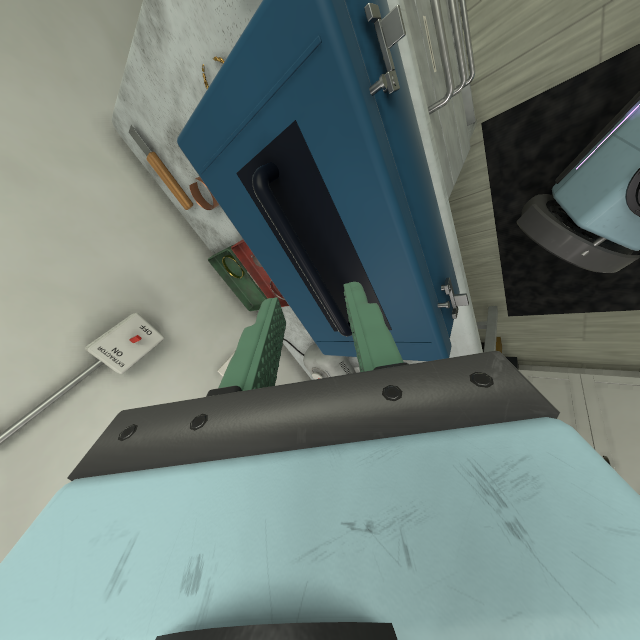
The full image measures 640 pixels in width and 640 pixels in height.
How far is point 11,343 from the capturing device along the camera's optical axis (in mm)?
423

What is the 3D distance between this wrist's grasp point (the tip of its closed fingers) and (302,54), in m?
0.184

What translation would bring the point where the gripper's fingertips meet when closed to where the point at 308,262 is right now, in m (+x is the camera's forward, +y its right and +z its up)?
(0.118, -0.009, 0.055)

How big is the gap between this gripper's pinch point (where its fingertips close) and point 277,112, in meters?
0.183

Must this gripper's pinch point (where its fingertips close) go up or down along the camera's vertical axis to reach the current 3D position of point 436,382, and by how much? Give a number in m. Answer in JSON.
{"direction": "down", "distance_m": 0.025}

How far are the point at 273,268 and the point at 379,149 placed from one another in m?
0.208

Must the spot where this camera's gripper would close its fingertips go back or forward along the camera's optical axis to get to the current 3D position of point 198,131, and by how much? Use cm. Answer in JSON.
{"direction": "forward", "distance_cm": 10.7}

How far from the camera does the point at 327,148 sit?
210 millimetres

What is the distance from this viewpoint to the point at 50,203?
466 millimetres

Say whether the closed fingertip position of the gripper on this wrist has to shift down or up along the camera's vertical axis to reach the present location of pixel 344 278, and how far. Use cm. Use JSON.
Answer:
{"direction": "up", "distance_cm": 4.2}

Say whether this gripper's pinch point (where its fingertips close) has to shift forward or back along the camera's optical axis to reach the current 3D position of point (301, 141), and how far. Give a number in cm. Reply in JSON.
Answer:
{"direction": "forward", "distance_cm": 6.3}

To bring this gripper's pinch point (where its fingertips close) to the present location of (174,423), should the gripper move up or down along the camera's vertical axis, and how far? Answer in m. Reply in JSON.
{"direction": "down", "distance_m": 0.038}

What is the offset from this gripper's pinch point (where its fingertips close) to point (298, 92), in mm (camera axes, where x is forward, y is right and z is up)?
(40, -13, 172)

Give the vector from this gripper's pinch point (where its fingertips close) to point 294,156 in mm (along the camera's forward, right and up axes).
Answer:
(75, -20, 145)

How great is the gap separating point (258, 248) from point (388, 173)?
0.201m

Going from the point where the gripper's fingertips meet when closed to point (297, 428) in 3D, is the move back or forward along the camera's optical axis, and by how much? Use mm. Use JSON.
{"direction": "back", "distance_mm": 97}

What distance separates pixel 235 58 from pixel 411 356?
14.32 inches

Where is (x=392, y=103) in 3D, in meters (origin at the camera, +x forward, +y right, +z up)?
(0.226, 0.068, 0.204)

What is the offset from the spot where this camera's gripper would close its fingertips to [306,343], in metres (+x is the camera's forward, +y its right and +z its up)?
(0.613, -0.039, -0.085)

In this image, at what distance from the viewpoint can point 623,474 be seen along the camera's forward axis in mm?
929
